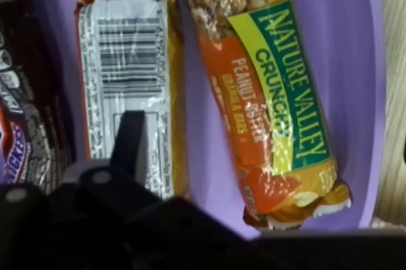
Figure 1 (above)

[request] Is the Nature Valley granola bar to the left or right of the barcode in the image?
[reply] right
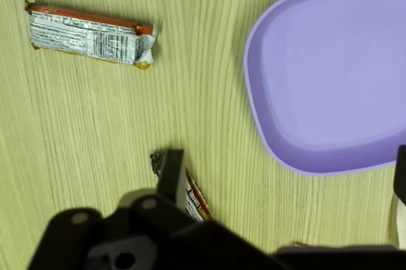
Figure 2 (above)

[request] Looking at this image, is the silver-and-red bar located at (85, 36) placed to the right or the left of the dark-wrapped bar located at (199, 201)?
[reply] left
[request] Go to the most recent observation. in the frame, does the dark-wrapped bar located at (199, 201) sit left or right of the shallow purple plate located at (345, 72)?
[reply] left
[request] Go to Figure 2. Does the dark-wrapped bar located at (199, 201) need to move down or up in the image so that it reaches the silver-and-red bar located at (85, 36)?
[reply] up
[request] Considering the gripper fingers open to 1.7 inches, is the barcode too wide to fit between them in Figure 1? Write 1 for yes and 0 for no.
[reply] 0
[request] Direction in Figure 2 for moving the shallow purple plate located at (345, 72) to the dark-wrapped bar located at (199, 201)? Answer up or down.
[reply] down
